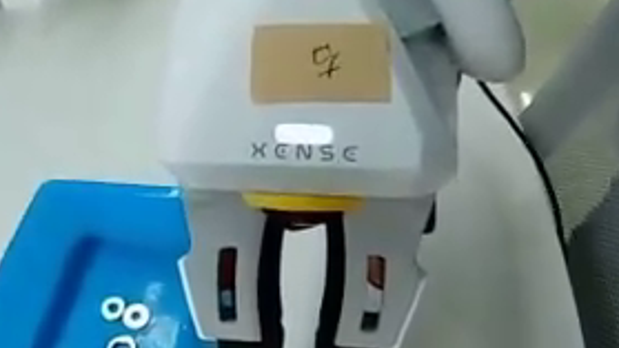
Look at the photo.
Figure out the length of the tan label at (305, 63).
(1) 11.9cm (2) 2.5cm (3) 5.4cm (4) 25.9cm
2

